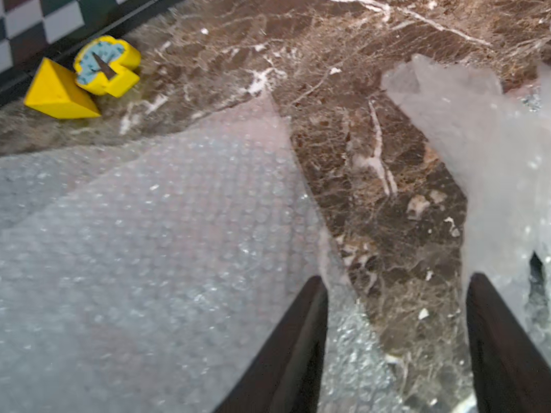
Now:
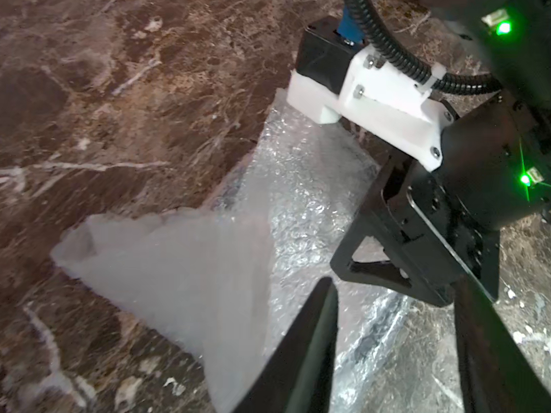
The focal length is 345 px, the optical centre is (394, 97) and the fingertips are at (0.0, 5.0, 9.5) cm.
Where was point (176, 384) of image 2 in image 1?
[453, 226]
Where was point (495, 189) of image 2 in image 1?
out of view
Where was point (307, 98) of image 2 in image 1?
out of view
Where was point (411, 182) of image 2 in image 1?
out of view
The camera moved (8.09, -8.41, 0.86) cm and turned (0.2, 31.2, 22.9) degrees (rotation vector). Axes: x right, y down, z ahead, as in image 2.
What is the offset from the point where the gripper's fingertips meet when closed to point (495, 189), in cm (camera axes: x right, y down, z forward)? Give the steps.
In image 1: out of view, so can't triangulate
Depth ≈ 15.4 cm
Right of the camera ≈ 4.5 cm
Down from the camera ≈ 3.9 cm
Offset = (right, down, depth) - fingertips = (4.5, 3.9, 15.4) - (0.0, 5.0, 9.5) = (4.5, -1.1, 5.9) cm
Between the fingers? no
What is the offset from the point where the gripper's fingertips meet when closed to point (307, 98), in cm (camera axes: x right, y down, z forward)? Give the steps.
In image 1: out of view, so can't triangulate
Depth ≈ 18.6 cm
Right of the camera = (x - centre x) · depth / focal length = (307 - 394) · 18.6 / 345 = -4.7 cm
Down from the camera = (y - centre y) · depth / focal length = (98 - 97) · 18.6 / 345 = 0.1 cm
Offset = (right, down, depth) - fingertips = (-4.7, 0.1, 18.6) - (0.0, 5.0, 9.5) = (-4.7, -4.9, 9.1) cm
Between the fingers? no
